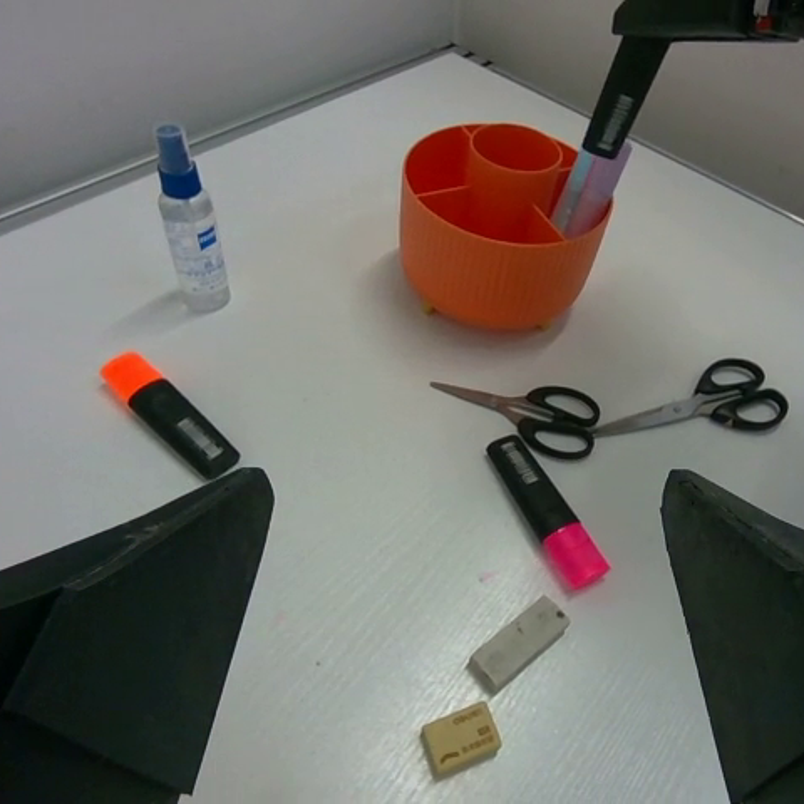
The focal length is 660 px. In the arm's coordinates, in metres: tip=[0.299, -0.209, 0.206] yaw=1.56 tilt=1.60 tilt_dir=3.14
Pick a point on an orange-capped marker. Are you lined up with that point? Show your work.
Orange-capped marker: at (139, 386)
Where the gripper would land if lowered vertically: (416, 738)
Gap right in the image ≈ -0.181 m
Gap up in the image ≈ 0.182 m
Image right, in the arm's axes = (cos(yaw), sin(yaw)) = (cos(1.56), sin(1.56)) = (0.011, 1.000)
Image up, in the arm's axes = (-sin(yaw), cos(yaw)) = (-1.000, 0.011)
Move = gap right * image right + gap up * image up = -0.181 * (0.011, 1.000) + 0.182 * (-1.000, 0.011) = (-0.184, -0.179) m
Goal = tip + move = (0.299, -0.209) + (-0.184, -0.179) = (0.115, -0.388) m
Length of the move = sqrt((-0.184)^2 + (-0.179)^2) = 0.257 m
Lined up (within 0.02 m)? 0.257 >= 0.02, so no
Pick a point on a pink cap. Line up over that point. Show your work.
Pink cap: at (572, 548)
Where the gripper would land if lowered vertically: (416, 738)
Gap right in the image ≈ 0.079 m
Gap up in the image ≈ 0.098 m
Image right, in the arm's axes = (cos(yaw), sin(yaw)) = (cos(1.56), sin(1.56)) = (0.011, 1.000)
Image up, in the arm's axes = (-sin(yaw), cos(yaw)) = (-1.000, 0.011)
Move = gap right * image right + gap up * image up = 0.079 * (0.011, 1.000) + 0.098 * (-1.000, 0.011) = (-0.097, 0.080) m
Goal = tip + move = (0.299, -0.209) + (-0.097, 0.080) = (0.202, -0.129) m
Length of the move = sqrt((-0.097)^2 + 0.080^2) = 0.126 m
Lined up before the move (within 0.02 m)? 0.126 >= 0.02, so no
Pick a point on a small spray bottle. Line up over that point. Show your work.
Small spray bottle: at (188, 213)
Where the gripper would land if lowered vertically: (416, 738)
Gap right in the image ≈ -0.164 m
Gap up in the image ≈ 0.266 m
Image right, in the arm's axes = (cos(yaw), sin(yaw)) = (cos(1.56), sin(1.56)) = (0.011, 1.000)
Image up, in the arm's axes = (-sin(yaw), cos(yaw)) = (-1.000, 0.011)
Move = gap right * image right + gap up * image up = -0.164 * (0.011, 1.000) + 0.266 * (-1.000, 0.011) = (-0.268, -0.161) m
Goal = tip + move = (0.299, -0.209) + (-0.268, -0.161) = (0.031, -0.370) m
Length of the move = sqrt((-0.268)^2 + (-0.161)^2) = 0.313 m
Lined up before the move (within 0.02 m)? 0.313 >= 0.02, so no
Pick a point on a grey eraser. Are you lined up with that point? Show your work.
Grey eraser: at (541, 623)
Where the gripper would land if lowered vertically: (416, 738)
Gap right in the image ≈ 0.060 m
Gap up in the image ≈ 0.056 m
Image right, in the arm's axes = (cos(yaw), sin(yaw)) = (cos(1.56), sin(1.56)) = (0.011, 1.000)
Image up, in the arm's axes = (-sin(yaw), cos(yaw)) = (-1.000, 0.011)
Move = gap right * image right + gap up * image up = 0.060 * (0.011, 1.000) + 0.056 * (-1.000, 0.011) = (-0.055, 0.061) m
Goal = tip + move = (0.299, -0.209) + (-0.055, 0.061) = (0.244, -0.148) m
Length of the move = sqrt((-0.055)^2 + 0.061^2) = 0.082 m
Lined up (within 0.02 m)? 0.082 >= 0.02, so no
